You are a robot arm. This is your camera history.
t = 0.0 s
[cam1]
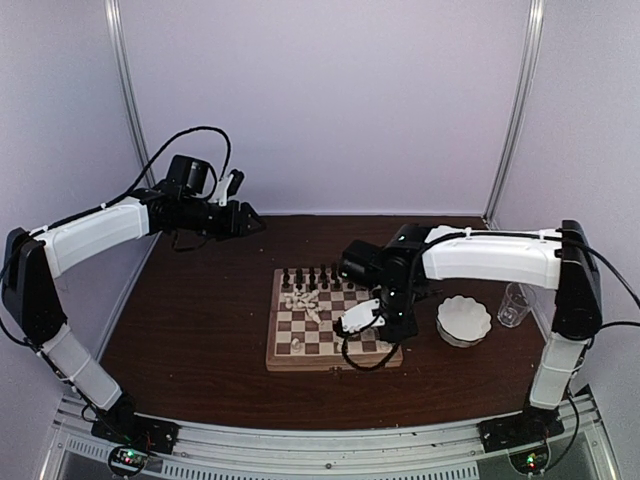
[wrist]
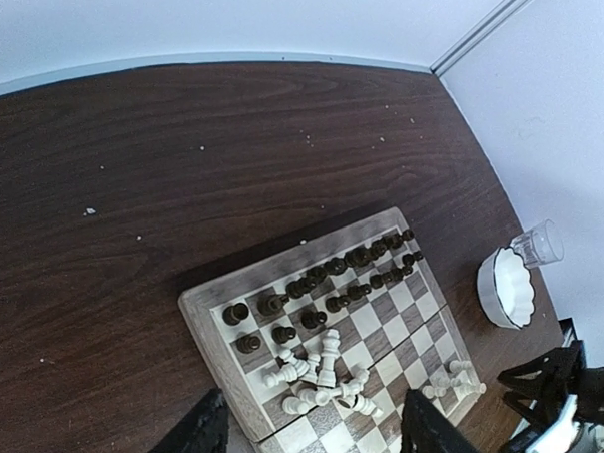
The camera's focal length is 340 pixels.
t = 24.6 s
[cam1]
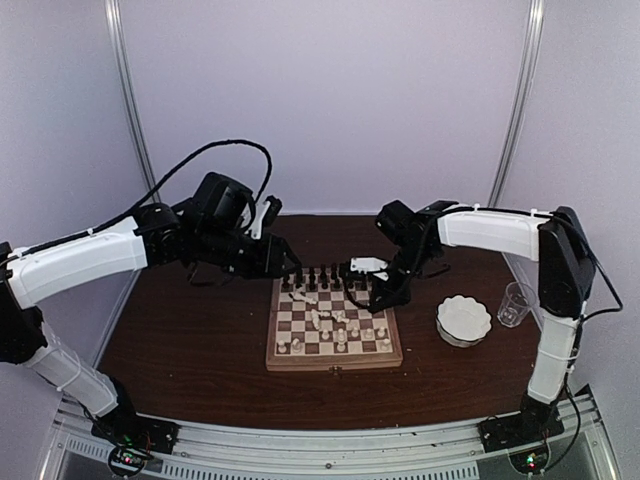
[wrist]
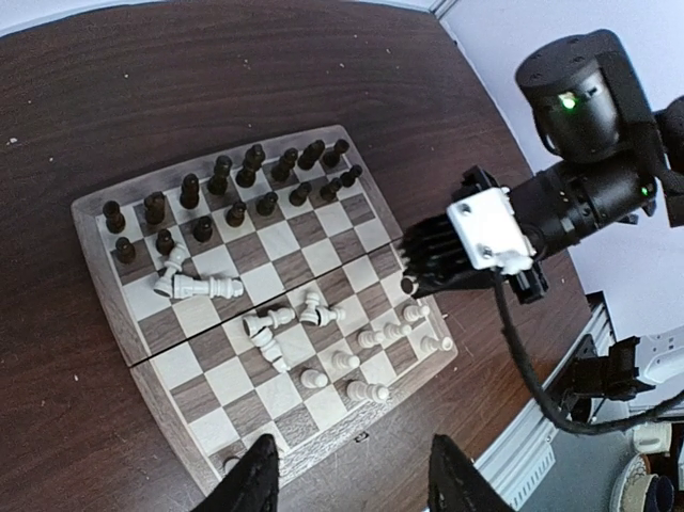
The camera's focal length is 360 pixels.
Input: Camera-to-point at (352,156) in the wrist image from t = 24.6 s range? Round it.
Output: 0.38 m.
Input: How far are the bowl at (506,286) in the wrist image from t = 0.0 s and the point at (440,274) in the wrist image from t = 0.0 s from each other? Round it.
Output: 0.18 m.
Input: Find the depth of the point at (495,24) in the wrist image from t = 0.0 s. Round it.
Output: 0.59 m.
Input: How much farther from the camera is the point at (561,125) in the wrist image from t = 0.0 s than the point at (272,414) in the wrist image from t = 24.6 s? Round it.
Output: 0.29 m.
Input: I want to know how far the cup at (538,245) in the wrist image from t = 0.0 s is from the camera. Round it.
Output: 0.52 m.
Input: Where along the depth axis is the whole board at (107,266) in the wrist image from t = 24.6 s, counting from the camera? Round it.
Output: 0.24 m.
